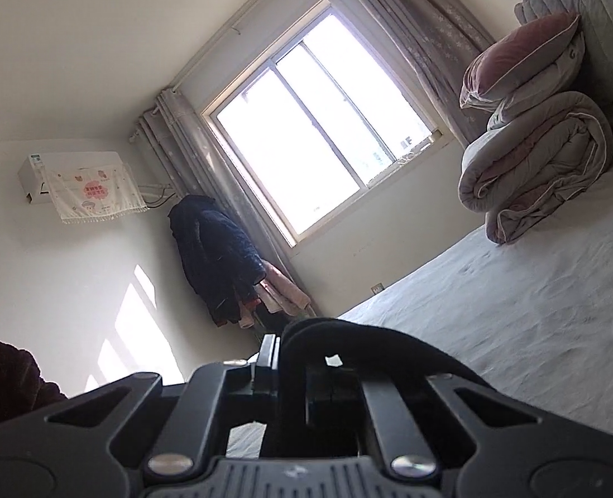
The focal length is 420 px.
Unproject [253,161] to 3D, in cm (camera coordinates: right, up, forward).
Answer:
(-42.3, 70.1, 324.5)

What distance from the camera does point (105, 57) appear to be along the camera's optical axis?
7.657ft

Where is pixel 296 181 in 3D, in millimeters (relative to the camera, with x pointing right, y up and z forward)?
(-78, 513, 3143)

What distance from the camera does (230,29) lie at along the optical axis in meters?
2.922

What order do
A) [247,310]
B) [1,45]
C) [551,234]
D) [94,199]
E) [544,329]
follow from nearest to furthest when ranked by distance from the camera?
1. [544,329]
2. [551,234]
3. [1,45]
4. [94,199]
5. [247,310]

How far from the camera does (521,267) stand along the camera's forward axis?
32.59 inches

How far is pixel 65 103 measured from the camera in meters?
2.427

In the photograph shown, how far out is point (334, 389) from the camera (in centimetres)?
9.2

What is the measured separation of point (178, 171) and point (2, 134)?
4.796 feet

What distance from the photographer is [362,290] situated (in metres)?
2.971

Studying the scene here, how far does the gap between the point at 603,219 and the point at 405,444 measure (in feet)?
2.750

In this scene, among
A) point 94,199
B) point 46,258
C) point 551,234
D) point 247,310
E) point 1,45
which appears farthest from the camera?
point 247,310

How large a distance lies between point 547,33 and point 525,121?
0.279 m

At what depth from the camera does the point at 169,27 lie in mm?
2504

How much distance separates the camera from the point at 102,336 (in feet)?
7.240

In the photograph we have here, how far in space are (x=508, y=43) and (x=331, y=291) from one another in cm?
230.1

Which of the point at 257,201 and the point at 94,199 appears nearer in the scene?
the point at 94,199

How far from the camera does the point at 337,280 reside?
3.034m

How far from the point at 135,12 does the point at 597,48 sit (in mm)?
2483

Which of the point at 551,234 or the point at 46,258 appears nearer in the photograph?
the point at 551,234

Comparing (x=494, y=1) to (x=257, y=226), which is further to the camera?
(x=257, y=226)

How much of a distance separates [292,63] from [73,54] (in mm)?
1620

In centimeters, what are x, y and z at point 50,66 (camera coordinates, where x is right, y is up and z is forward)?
(-157.2, 112.6, 202.6)
